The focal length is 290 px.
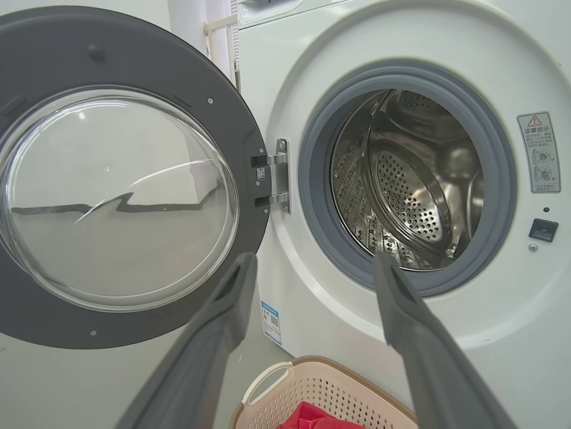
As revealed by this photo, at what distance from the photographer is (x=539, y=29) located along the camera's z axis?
0.25 metres

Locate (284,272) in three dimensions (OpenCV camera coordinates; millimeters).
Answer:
(-4, 126, 622)

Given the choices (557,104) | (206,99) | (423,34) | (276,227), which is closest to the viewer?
(557,104)

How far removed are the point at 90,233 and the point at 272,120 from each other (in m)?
0.34

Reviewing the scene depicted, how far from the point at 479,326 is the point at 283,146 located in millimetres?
423

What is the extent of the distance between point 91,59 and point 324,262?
44.6 centimetres

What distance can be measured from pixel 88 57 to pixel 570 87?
50.0 cm

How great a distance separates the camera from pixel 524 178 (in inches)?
11.48

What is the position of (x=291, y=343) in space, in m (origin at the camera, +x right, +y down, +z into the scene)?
(0.011, 0.310, 0.676)

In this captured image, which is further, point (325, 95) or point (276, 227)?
point (276, 227)

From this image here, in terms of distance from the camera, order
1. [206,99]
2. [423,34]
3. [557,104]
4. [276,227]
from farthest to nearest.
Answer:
1. [276,227]
2. [206,99]
3. [423,34]
4. [557,104]

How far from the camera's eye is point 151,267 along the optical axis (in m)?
0.45

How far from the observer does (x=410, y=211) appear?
30.63 inches

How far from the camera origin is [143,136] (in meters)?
0.40

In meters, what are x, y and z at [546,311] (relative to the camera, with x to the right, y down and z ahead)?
(0.283, 0.104, 0.284)

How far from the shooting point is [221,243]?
0.51m

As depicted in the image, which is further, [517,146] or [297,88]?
[297,88]

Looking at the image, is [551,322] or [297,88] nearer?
[551,322]

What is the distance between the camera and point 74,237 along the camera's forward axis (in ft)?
1.27

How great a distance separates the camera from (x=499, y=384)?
13.19 inches

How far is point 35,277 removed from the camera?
0.38 metres

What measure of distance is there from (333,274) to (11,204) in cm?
46.6

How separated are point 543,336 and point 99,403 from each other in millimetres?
834
